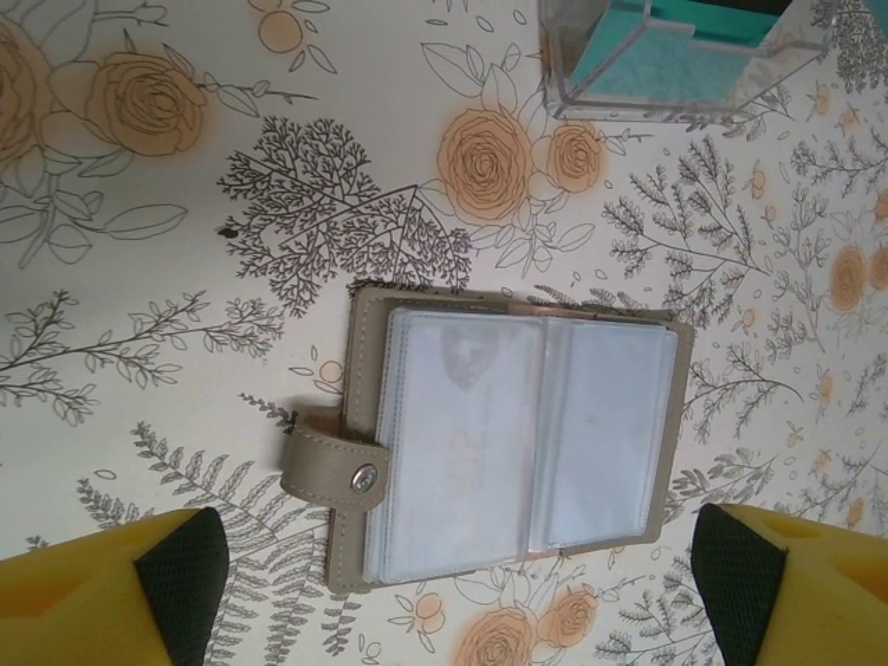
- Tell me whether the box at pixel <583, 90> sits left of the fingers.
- No.
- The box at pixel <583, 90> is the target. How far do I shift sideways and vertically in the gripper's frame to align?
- Right: 4.6cm and up: 6.6cm.
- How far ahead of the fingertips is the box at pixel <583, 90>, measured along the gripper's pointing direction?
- 14.1cm.
